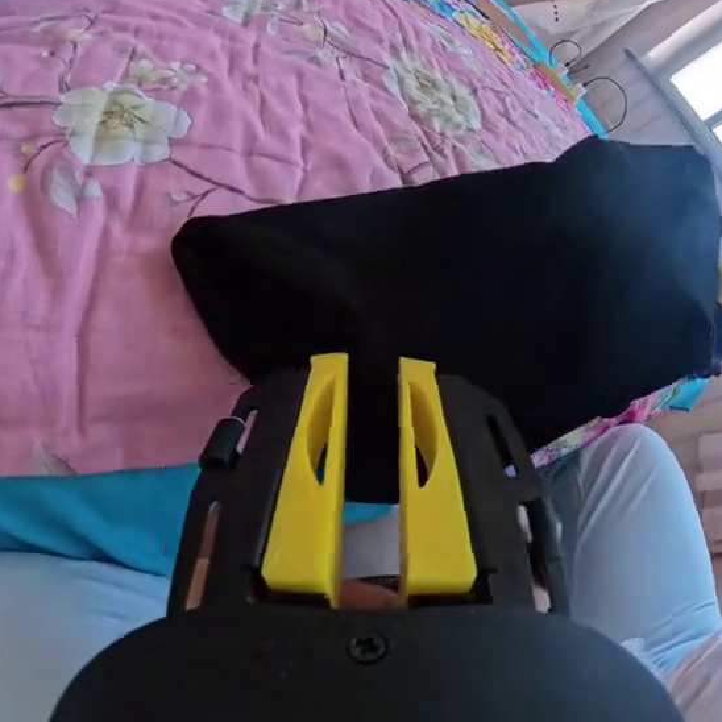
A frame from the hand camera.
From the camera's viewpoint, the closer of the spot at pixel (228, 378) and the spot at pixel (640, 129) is the spot at pixel (228, 378).
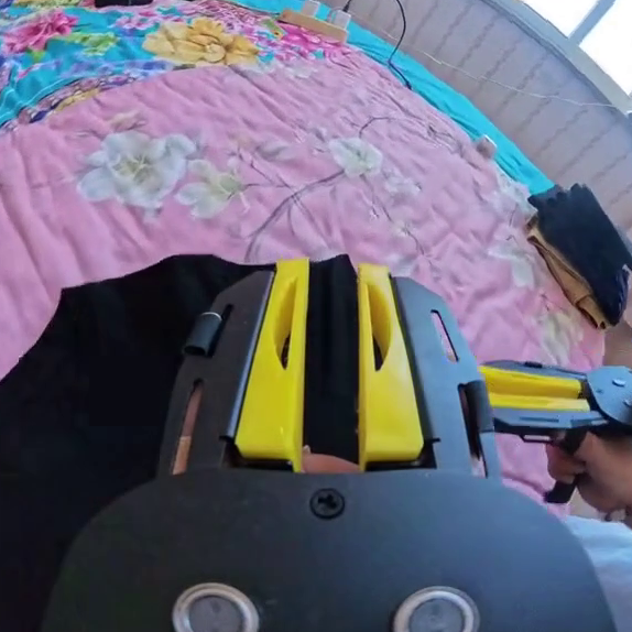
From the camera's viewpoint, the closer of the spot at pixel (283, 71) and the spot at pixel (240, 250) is the spot at pixel (240, 250).
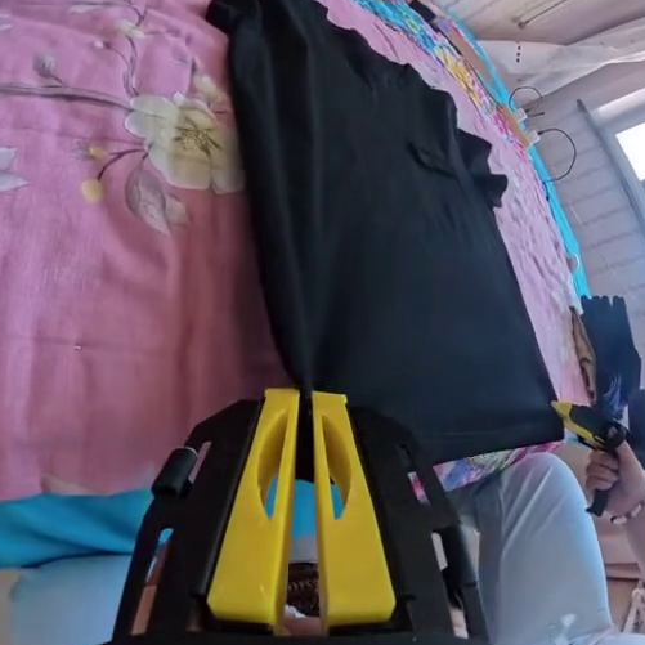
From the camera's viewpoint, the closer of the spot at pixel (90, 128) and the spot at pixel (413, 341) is the spot at pixel (90, 128).
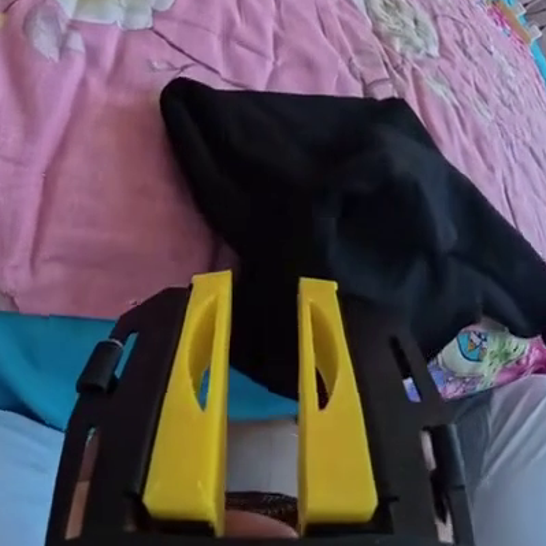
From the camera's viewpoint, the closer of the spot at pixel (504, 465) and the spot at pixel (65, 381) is the spot at pixel (65, 381).
